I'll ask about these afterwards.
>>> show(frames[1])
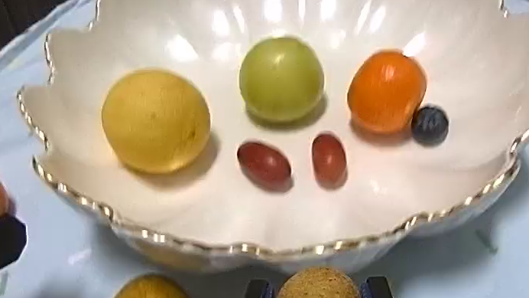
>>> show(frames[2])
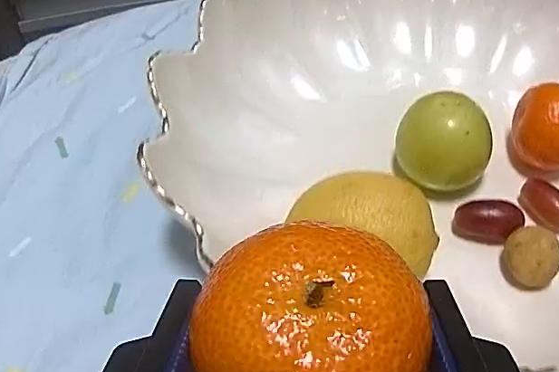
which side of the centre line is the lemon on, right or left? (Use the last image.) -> right
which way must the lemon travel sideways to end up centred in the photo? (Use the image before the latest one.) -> right
